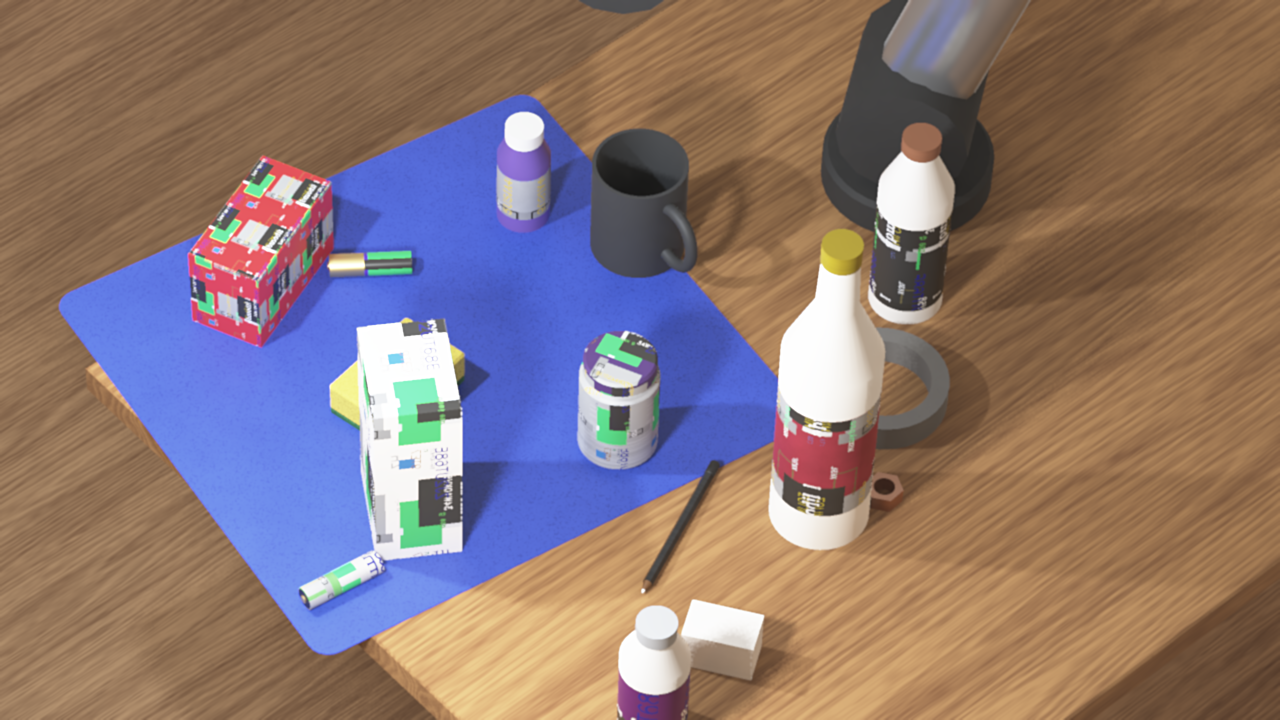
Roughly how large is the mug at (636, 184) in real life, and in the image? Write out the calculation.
Actual size ≈ 11.7 cm
Endpoints: (631, 129), (646, 277)
Apparent size = √((646 − 631)² + (277 − 129)²) = 149 px
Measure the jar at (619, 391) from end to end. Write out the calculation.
Actual size ≈ 10.9 cm
Endpoints: (617, 468), (621, 331)
Apparent size = √((621 − 617)² + (468 − 331)²) = 137 px
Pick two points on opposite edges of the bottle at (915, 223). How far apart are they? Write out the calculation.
Actual size ≈ 5.9 cm
Endpoints: (875, 219), (950, 227)
Apparent size = √((950 − 875)² + (227 − 219)²) = 75 px
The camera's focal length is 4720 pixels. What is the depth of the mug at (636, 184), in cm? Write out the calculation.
Depth = focal length × actual size / apparent size = 4720 × 11.7 / 149 = 370.6 cm
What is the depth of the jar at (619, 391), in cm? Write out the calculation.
Depth = focal length × actual size / apparent size = 4720 × 10.9 / 137 = 375.5 cm
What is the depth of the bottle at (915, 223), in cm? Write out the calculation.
Depth = focal length × actual size / apparent size = 4720 × 5.9 / 75 = 371.3 cm
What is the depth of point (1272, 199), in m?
3.81
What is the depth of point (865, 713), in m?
3.46
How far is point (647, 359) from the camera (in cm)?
354.4
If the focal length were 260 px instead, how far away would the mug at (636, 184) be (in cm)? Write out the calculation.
Depth = focal length × actual size / apparent size = 260 × 11.7 / 149 = 20.4 cm
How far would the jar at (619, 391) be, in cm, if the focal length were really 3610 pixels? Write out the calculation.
Depth = focal length × actual size / apparent size = 3610 × 10.9 / 137 = 287.2 cm
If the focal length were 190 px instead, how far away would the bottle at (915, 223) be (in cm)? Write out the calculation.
Depth = focal length × actual size / apparent size = 190 × 5.9 / 75 = 14.9 cm
